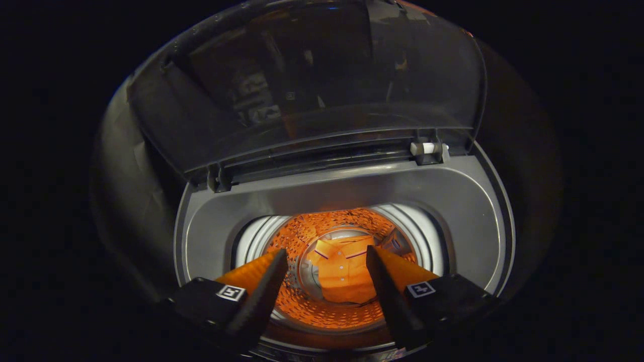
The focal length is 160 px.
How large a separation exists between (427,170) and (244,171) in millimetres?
193

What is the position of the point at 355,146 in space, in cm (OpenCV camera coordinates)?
(2.8, -4.0, 15.0)

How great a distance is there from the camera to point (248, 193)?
15.8 cm

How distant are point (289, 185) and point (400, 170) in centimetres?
10.5

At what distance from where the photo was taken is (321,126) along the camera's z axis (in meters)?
0.13

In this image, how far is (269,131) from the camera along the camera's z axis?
0.437 ft

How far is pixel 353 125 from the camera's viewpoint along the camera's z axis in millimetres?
130

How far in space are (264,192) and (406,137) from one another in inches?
6.08

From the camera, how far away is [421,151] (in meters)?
0.13

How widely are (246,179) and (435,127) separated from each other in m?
0.21

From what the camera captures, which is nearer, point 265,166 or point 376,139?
point 376,139

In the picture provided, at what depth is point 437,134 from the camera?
12.2cm

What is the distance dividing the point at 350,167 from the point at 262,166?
93 millimetres

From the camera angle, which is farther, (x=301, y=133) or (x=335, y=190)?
(x=335, y=190)

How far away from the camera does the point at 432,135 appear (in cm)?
12.5

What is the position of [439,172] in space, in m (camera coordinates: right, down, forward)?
(0.107, -0.012, 0.127)

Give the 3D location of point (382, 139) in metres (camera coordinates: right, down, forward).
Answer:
(0.052, -0.047, 0.141)

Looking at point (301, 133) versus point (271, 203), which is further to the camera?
point (271, 203)

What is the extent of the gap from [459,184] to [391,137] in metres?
0.09

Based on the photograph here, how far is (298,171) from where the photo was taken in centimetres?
15.8

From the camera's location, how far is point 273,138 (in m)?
0.14
